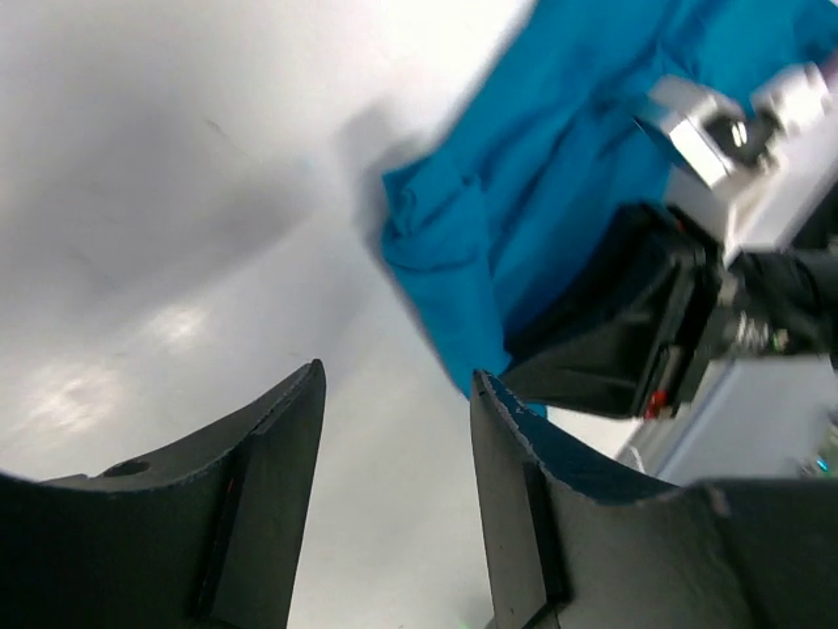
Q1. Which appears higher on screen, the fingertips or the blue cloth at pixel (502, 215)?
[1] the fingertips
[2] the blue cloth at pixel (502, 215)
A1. 2

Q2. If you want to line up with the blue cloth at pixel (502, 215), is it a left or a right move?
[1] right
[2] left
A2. 1

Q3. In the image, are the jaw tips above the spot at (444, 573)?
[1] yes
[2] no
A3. 1

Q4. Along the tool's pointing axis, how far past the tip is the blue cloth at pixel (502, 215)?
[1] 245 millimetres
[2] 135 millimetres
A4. 2

